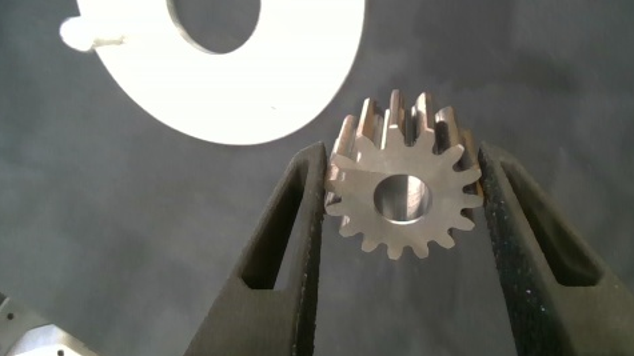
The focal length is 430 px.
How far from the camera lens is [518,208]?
0.296 ft

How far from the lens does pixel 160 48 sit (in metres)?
0.215

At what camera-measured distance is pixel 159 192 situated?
25.8cm

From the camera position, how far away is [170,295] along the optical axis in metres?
0.286

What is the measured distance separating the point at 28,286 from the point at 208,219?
0.525ft

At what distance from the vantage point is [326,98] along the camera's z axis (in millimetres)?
200

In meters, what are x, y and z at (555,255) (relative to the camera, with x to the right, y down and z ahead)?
(0.048, 0.016, 0.083)

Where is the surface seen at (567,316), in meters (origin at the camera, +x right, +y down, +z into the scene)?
(0.041, 0.023, 0.066)

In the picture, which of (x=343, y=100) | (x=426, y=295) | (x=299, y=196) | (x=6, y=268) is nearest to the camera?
(x=299, y=196)

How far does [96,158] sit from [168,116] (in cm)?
6.4

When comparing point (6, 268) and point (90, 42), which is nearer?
point (90, 42)

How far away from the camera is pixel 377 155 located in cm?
10.6

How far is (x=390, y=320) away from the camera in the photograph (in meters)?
0.246

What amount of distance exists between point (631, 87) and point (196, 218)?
0.227m

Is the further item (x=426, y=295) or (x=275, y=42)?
(x=426, y=295)

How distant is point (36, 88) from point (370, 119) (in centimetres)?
22.3

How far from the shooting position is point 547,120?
0.182m

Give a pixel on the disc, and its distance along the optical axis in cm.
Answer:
(302, 70), 19.8 cm
